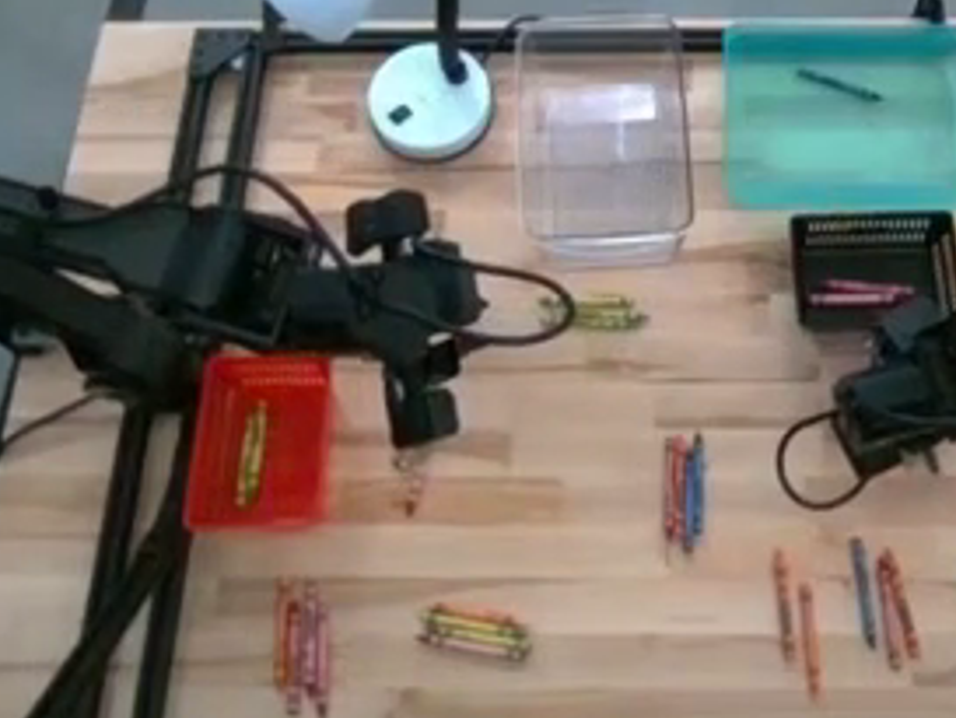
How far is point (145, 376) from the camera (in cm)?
90.2
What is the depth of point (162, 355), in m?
0.925
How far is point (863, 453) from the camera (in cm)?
92.4
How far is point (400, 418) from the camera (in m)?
0.783
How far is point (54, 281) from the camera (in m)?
0.842
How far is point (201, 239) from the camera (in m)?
0.672
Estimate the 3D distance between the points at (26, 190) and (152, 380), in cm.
28.1
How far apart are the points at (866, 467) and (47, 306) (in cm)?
65.4
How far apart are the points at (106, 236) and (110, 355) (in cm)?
25.6
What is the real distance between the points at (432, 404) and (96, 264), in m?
0.235
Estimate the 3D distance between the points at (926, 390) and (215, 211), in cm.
50.8
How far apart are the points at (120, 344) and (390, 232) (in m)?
0.257
